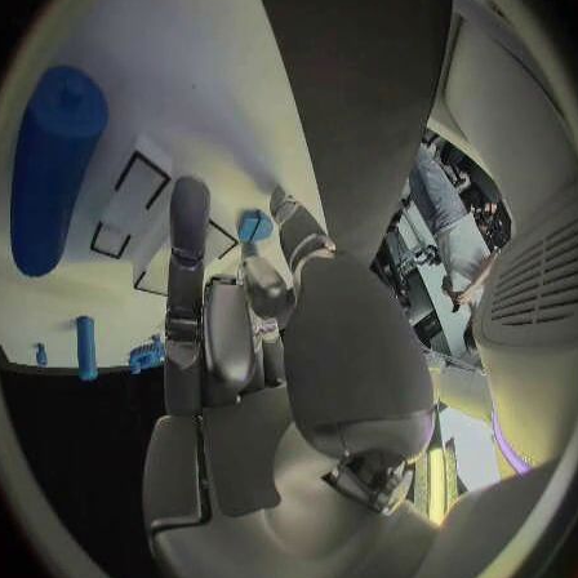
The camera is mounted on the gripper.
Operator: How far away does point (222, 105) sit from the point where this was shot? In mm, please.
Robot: 58 millimetres.
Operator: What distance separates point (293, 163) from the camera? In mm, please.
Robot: 104 millimetres.
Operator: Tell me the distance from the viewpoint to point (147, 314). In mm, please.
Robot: 155 millimetres.
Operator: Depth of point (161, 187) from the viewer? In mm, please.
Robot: 63 millimetres.
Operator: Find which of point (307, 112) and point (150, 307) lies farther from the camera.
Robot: Point (150, 307).
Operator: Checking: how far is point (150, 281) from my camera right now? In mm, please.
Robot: 100 millimetres.
